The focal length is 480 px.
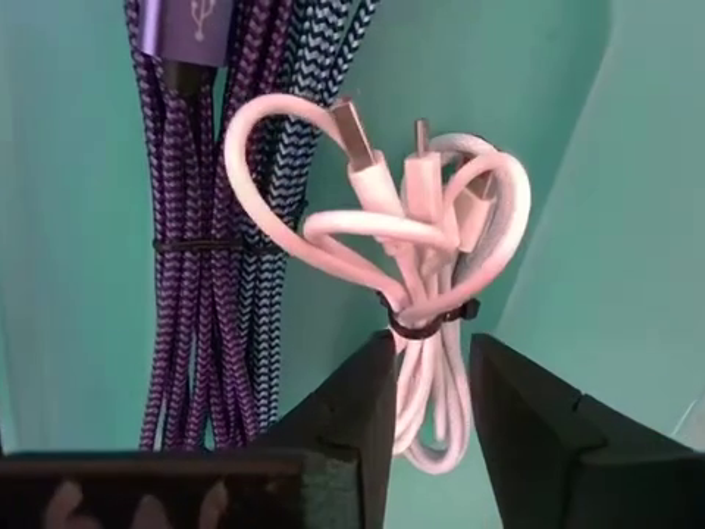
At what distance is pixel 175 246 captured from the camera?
0.106m

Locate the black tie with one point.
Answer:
(432, 319)

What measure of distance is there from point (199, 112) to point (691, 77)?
104 millimetres

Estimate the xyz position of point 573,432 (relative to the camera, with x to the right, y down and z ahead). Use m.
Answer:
(0.029, 0.022, 0.060)

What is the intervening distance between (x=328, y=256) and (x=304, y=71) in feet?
0.116

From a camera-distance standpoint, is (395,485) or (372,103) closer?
(372,103)

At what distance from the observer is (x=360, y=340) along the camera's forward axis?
0.130 m

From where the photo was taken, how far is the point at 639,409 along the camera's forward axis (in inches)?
5.13

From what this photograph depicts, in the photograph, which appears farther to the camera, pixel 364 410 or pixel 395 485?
pixel 395 485

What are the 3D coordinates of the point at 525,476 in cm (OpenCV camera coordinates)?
(2.7, 3.4, 7.2)

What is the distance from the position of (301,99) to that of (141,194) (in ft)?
0.163

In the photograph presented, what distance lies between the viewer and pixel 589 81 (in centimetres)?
9.8

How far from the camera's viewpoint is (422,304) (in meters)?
0.101

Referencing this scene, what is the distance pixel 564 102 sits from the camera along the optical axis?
0.099 m

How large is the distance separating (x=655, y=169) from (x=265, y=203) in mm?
89

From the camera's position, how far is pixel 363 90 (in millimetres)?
99

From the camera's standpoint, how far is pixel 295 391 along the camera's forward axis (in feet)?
0.445
